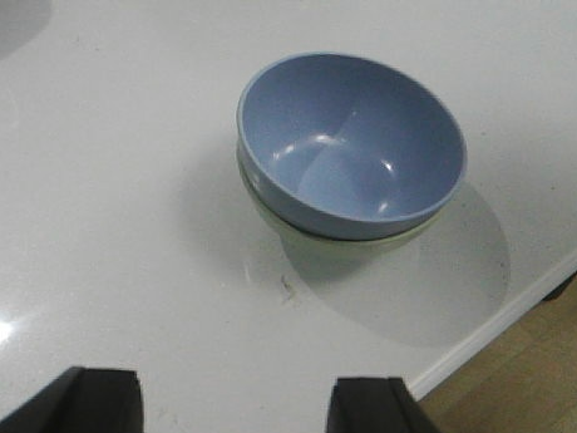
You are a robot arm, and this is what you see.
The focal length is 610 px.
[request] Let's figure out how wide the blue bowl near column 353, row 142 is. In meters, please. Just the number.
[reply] 0.132
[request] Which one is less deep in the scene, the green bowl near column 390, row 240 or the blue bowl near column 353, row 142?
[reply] green bowl
